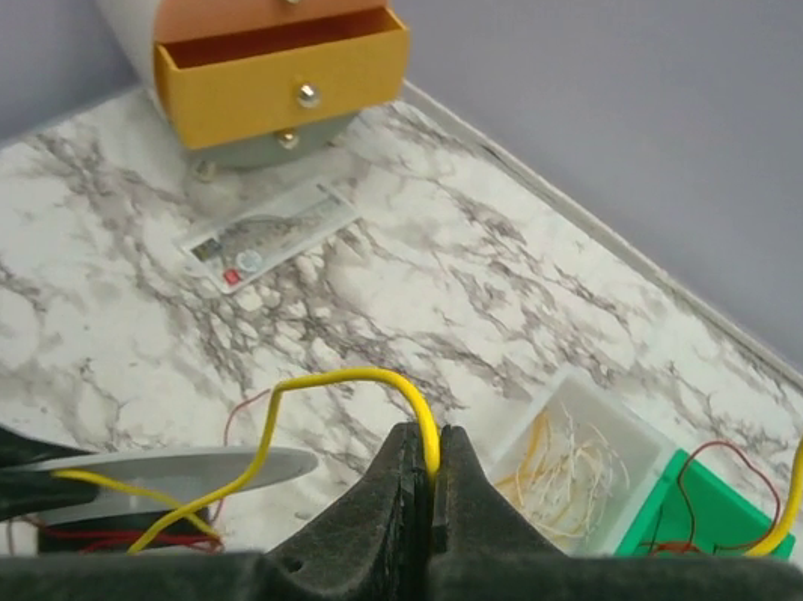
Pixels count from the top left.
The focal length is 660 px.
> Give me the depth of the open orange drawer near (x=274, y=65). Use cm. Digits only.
54.3
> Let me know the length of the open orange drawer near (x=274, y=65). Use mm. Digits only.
225
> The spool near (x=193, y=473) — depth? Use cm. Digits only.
28.6
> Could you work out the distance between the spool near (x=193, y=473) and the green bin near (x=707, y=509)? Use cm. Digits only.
43.8
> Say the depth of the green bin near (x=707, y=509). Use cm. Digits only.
56.1
